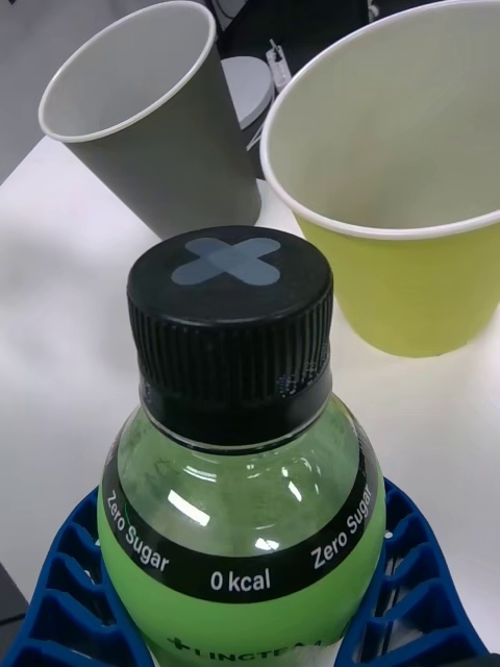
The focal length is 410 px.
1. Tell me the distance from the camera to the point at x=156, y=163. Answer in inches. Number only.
16.3
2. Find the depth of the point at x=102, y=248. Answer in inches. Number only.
26.1
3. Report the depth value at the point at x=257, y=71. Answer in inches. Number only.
75.9
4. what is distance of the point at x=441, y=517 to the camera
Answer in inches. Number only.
13.7
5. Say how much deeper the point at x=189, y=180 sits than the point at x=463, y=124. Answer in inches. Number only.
4.5
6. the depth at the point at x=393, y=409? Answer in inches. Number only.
15.9
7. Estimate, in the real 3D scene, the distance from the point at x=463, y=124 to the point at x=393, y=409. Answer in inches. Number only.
10.2
